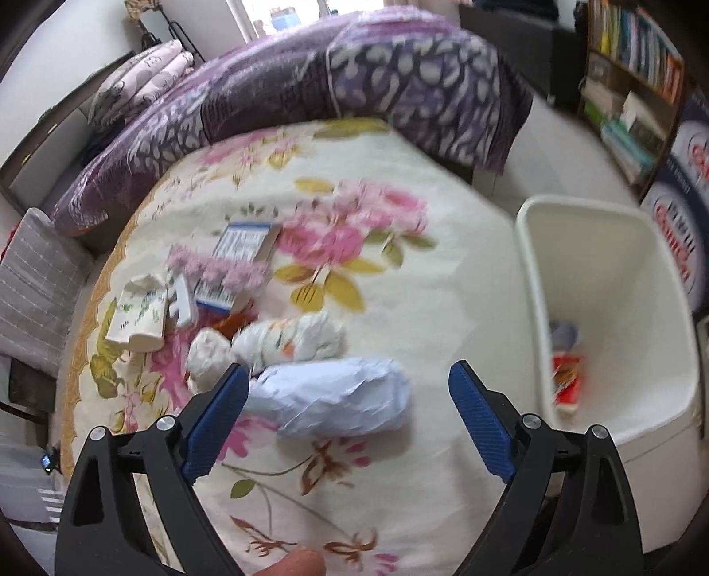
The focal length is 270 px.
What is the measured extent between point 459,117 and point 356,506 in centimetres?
45.9

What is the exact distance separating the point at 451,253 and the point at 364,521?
0.667 feet

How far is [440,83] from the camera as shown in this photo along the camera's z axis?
29.5 centimetres

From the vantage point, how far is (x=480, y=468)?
0.130m

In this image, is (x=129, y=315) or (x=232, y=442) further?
(x=129, y=315)

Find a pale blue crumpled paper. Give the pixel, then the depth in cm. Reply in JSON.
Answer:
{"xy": [336, 398], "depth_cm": 12.9}

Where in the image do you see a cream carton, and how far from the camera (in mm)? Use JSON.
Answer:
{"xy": [137, 317], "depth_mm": 225}

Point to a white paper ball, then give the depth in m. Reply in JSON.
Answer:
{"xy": [208, 357], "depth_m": 0.157}

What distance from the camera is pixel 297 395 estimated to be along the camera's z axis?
0.422ft

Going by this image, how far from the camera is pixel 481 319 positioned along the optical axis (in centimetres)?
17.3

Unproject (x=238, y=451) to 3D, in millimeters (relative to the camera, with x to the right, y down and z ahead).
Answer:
(-83, 118, 168)

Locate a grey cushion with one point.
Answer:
[35,287]

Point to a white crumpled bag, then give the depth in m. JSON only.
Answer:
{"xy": [292, 338], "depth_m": 0.172}

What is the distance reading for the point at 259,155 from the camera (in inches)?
12.98

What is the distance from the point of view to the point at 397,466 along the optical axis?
144 mm

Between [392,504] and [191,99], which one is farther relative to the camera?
[191,99]

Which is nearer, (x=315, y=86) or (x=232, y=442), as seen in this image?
(x=232, y=442)

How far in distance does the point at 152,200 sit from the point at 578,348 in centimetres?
72.1

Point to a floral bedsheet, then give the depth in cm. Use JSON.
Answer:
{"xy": [399, 275], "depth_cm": 20.3}

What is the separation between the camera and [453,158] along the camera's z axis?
1.154 ft

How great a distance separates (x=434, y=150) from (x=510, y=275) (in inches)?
11.84

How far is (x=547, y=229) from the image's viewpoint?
21.6cm

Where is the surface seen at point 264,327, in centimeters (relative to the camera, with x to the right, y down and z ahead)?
(-5.8, 2.3, 17.9)
